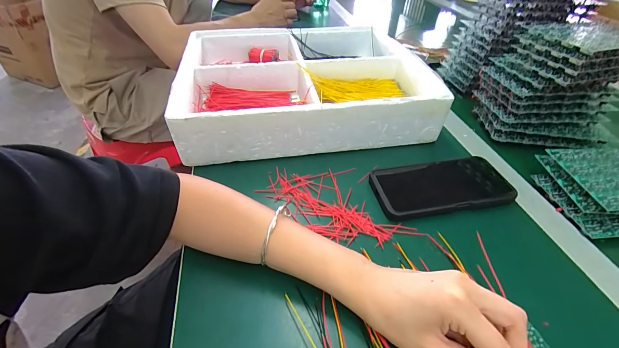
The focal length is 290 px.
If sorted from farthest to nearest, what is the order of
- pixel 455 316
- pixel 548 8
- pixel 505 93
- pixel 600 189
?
pixel 548 8 → pixel 505 93 → pixel 600 189 → pixel 455 316

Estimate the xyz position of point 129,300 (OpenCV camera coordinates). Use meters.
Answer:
(-0.238, 0.167, 0.386)

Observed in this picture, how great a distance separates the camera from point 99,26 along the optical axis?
0.730 m

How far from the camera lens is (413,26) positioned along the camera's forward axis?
4.330ft

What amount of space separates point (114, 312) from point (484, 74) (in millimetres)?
643

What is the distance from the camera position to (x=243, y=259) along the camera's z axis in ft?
0.932

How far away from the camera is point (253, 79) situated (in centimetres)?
49.0

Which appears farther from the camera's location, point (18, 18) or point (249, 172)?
point (18, 18)

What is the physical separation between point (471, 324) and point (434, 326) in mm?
24

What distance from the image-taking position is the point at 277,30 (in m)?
0.592

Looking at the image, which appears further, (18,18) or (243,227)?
(18,18)

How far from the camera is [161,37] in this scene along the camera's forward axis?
0.631m

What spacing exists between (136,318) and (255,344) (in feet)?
0.669

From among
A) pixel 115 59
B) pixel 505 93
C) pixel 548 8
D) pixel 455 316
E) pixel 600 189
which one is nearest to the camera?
pixel 455 316

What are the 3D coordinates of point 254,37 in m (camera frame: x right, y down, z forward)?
(-0.110, -0.274, 0.587)

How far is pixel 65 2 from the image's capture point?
69.4 centimetres

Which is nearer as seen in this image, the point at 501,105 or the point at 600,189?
the point at 600,189

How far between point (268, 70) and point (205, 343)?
39.6 cm

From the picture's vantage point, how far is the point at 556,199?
14.32 inches

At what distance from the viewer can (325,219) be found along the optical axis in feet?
1.117

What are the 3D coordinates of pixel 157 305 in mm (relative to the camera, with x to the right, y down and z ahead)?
(-193, 168, 373)

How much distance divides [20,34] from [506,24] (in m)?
2.789

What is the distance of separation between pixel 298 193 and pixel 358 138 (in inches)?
4.78
